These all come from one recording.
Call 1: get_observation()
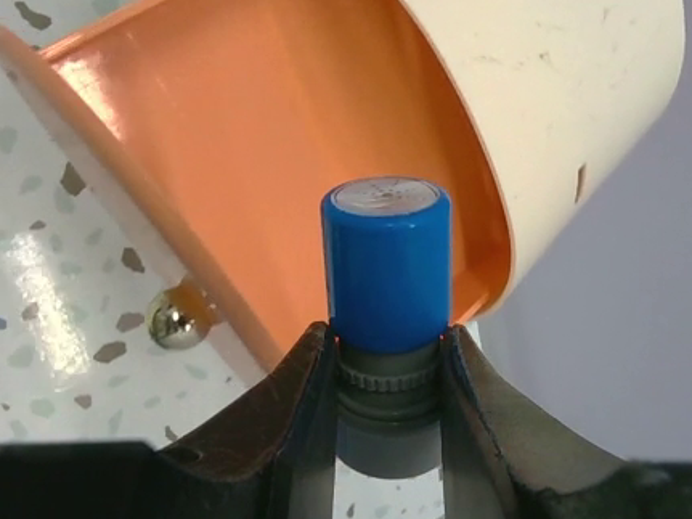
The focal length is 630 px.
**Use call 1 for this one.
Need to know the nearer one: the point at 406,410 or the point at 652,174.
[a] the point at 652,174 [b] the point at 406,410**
[b] the point at 406,410

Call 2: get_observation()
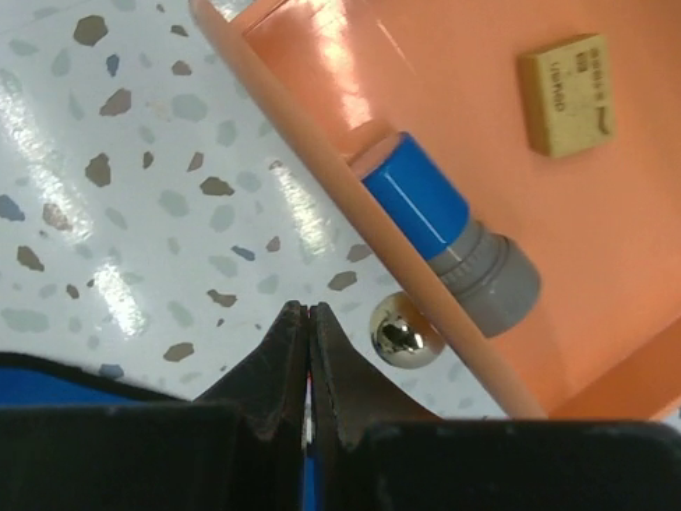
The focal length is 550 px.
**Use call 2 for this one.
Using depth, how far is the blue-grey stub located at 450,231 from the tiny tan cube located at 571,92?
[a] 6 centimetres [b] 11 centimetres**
[a] 6 centimetres

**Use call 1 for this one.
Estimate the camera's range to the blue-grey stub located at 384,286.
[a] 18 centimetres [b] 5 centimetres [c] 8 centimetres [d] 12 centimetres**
[d] 12 centimetres

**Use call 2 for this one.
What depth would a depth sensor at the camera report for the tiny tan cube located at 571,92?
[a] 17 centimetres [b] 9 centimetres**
[a] 17 centimetres

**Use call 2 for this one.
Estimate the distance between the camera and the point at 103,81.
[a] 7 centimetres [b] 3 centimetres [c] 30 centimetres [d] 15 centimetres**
[c] 30 centimetres

